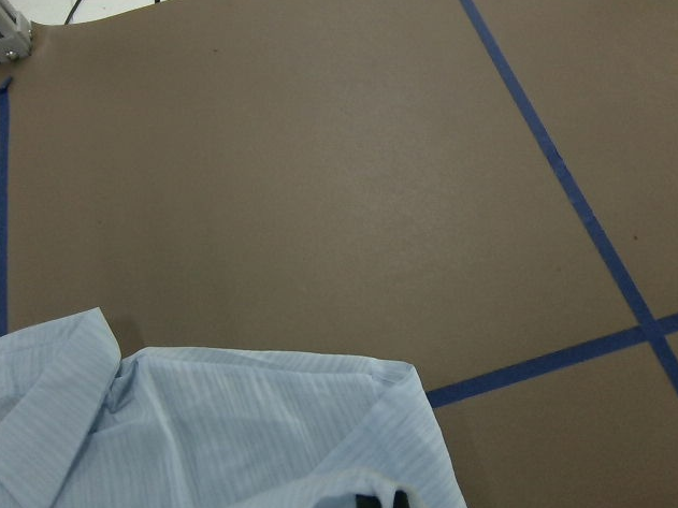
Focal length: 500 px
Q: hey which is further back, the surface at (379, 180) or the surface at (499, 360)
Answer in JSON.
A: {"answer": "surface at (379, 180)"}
Q: How much is the distance from the surface at (344, 143) to the surface at (379, 180) in cm? Answer in JSON.
A: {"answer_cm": 4.3}
Q: Which is the far one, the surface at (344, 143) or the surface at (286, 461)? Answer in JSON.
A: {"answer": "surface at (344, 143)"}
Q: Can you tell how far the surface at (639, 151) is from the camera in cm? Answer in JSON.
A: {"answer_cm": 34.6}
